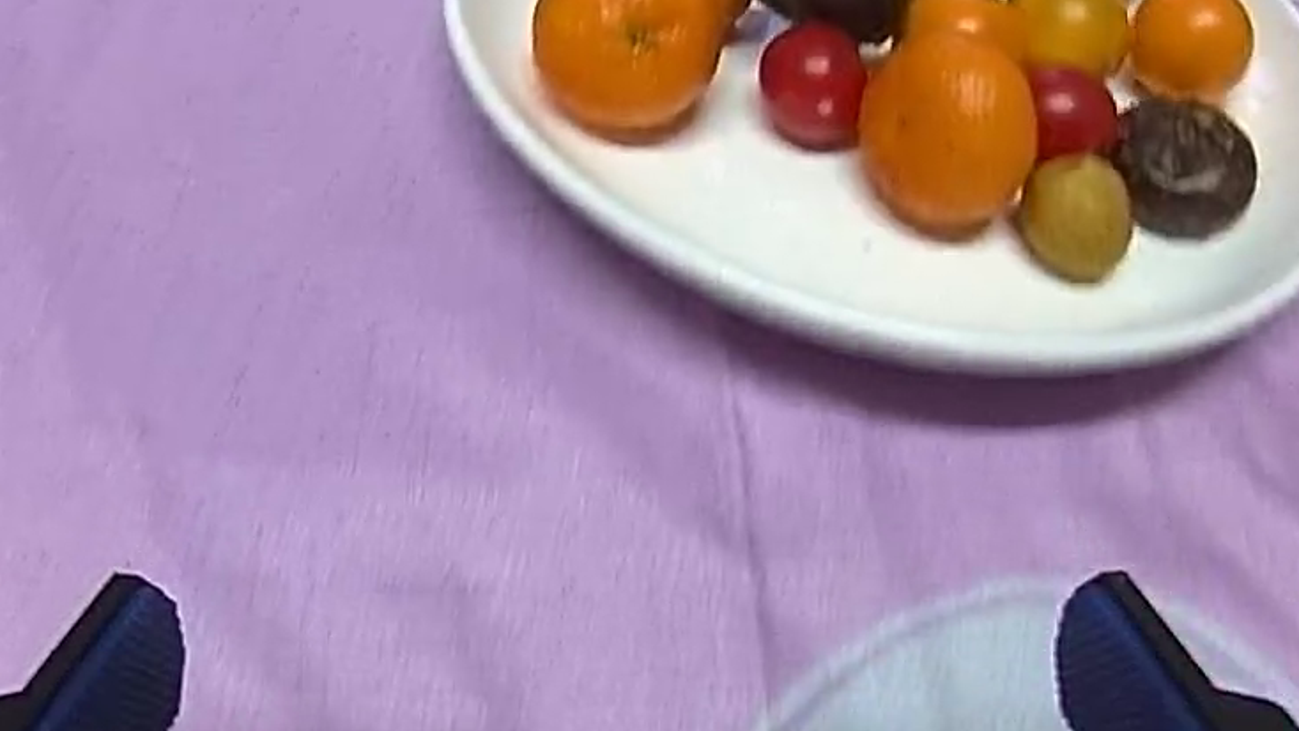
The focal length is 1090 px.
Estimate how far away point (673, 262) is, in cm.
20.9
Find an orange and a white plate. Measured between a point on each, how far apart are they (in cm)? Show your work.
Orange: at (951, 108), depth ≈ 23.0 cm
White plate: at (774, 229), depth ≈ 25.3 cm
Gap in the image plane ≈ 4.5 cm
Depth gap = 25.3 - 23.0 = 2.3 cm
Total distance = √(gap in the image plane² + depth gap²) = √(4.5² + 2.3²) = 5.1 cm
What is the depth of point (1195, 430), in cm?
22.9
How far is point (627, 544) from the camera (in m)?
0.209
